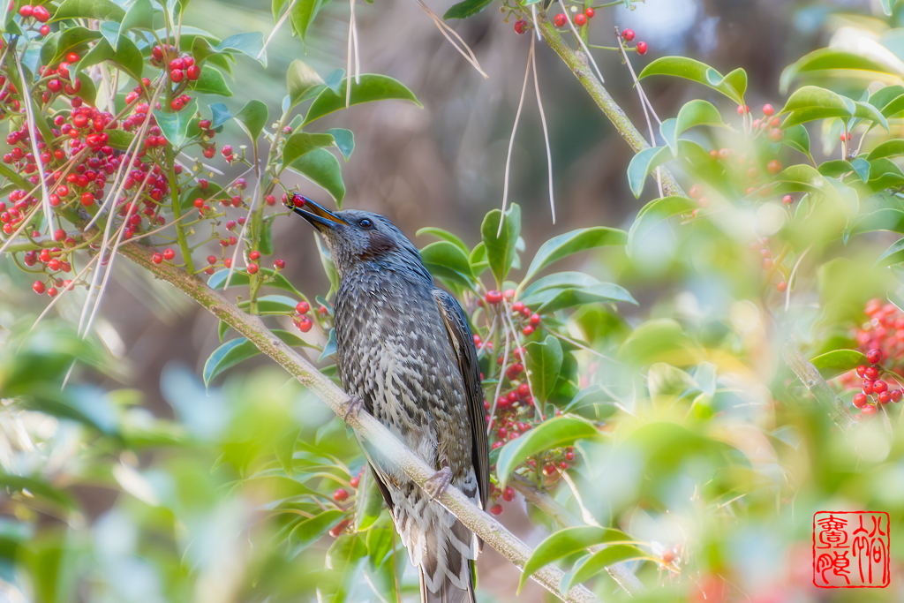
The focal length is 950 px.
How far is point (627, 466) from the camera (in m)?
0.301
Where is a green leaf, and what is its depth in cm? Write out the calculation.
Location: (359, 95)
Endpoints: (307, 110), (404, 86)
Apparent size = sqrt((404 - 307)^2 + (110 - 86)^2) = 100 px
True size: about 5.5 cm
Distance from the camera = focal length * true size / apparent size = 950 * 5.5 / 100 = 52.2 cm
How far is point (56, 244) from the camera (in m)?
0.483
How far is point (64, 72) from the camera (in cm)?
47.4
